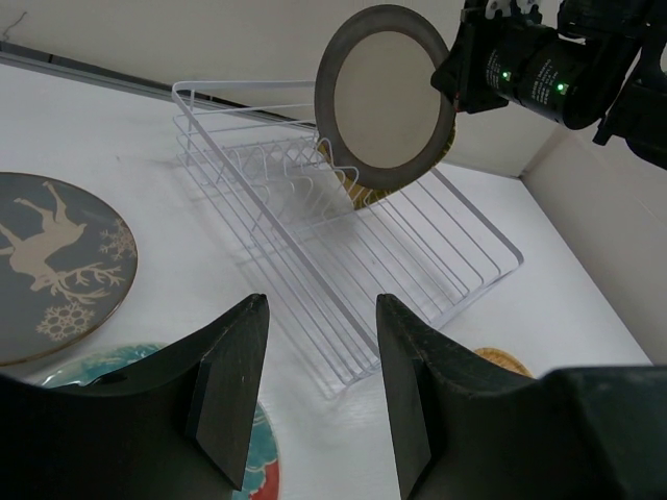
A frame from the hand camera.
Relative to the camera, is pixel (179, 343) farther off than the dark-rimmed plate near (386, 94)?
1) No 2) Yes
1)

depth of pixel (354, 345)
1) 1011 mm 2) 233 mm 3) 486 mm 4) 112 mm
3)

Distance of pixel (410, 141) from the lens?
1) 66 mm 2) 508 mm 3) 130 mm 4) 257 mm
2)

